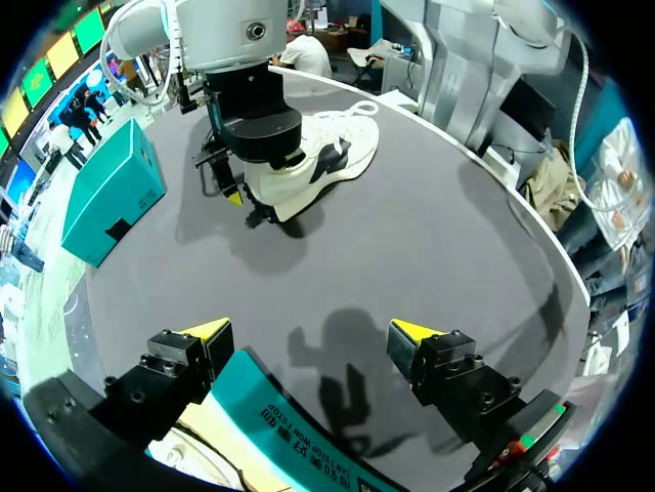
Of the two, pixel <367, 116> and pixel <360, 410>, which one is farther back? -> Pixel <367, 116>.
Of the two, pixel <435, 182> and pixel <251, 291>, which one is farther back? -> Pixel <435, 182>.
How far is pixel <360, 410> to pixel <435, 182>? -> 0.414 m.
At what distance from the camera does pixel <501, 250> appear? -> 0.306 m.
What depth does the camera see pixel <306, 284> at? -> 0.305 m.
Quick one: depth of pixel <367, 270>? -> 0.309 m.
